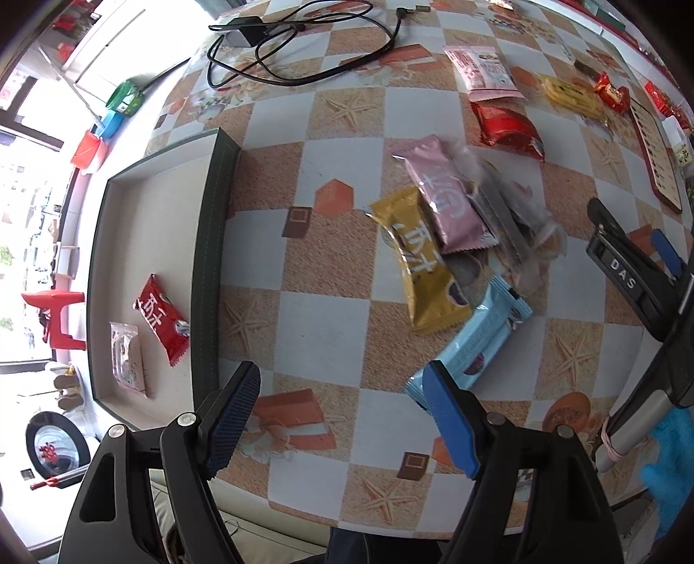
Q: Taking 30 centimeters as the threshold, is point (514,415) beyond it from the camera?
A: no
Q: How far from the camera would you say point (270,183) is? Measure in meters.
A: 0.217
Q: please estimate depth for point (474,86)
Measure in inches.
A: 6.4
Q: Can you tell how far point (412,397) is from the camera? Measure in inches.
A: 6.8
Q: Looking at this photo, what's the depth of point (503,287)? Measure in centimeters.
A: 16.0
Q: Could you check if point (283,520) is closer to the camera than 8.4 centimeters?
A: no
